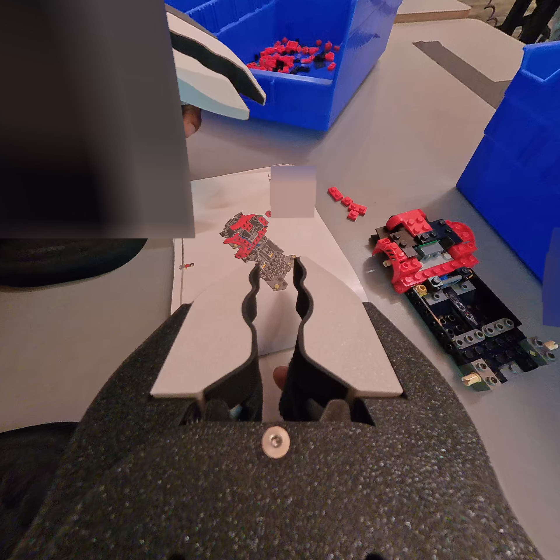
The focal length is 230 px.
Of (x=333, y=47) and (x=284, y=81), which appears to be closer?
(x=284, y=81)

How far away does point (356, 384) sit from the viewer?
0.212 ft

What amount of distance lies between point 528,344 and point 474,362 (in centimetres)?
3.8

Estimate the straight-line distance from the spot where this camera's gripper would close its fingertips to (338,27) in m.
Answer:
0.48

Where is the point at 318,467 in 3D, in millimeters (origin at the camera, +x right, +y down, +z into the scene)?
(7, 37, 46)

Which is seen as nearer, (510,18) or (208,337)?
(208,337)

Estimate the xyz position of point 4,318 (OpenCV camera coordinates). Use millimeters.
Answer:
(-198, 28, 169)

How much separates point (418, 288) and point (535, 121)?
134 millimetres

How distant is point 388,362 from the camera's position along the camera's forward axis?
71 millimetres

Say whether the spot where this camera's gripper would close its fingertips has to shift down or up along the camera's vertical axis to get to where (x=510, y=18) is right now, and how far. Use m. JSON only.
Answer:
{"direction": "up", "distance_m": 1.678}

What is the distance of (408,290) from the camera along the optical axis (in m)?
0.17

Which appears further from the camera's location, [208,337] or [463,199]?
[463,199]

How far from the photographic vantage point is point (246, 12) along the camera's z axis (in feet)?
1.12

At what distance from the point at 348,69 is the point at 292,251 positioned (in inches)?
8.14

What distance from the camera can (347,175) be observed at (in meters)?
0.25

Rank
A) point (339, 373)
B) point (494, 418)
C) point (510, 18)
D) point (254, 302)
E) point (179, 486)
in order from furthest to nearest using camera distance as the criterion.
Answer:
point (510, 18)
point (494, 418)
point (254, 302)
point (339, 373)
point (179, 486)

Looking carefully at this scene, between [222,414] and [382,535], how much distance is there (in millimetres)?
37

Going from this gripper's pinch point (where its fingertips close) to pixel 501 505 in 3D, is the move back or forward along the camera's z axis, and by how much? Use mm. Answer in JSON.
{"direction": "back", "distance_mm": 100}

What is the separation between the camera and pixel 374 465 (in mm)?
46

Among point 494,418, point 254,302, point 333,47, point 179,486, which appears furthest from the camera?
point 333,47

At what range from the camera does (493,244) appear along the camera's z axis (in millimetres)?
201

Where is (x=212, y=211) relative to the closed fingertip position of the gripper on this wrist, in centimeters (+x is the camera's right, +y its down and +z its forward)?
(-6.1, -5.3, 7.2)

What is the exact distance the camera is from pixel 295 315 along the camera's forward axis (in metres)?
0.17

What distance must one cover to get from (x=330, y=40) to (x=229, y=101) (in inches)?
15.83

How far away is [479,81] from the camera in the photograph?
0.35 metres

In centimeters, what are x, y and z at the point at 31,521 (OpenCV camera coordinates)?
(-10.9, 10.6, 10.2)

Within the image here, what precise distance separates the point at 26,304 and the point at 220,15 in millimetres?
401
